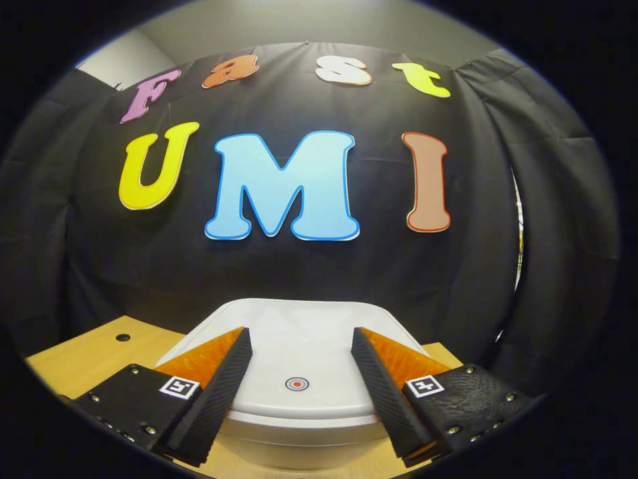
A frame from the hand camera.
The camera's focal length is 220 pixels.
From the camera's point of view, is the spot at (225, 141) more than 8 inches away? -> Yep.
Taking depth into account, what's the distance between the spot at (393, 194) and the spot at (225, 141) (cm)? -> The Euclidean distance from the spot at (393, 194) to the spot at (225, 141) measures 45.0 centimetres.
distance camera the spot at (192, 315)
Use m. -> The spot at (192, 315) appears at a camera distance of 0.480 metres.
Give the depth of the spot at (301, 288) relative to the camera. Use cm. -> In this image, the depth of the spot at (301, 288) is roughly 47.9 centimetres.
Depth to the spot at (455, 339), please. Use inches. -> The range from the camera to the spot at (455, 339) is 20.3 inches.
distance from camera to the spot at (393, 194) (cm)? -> The depth of the spot at (393, 194) is 47.4 centimetres.
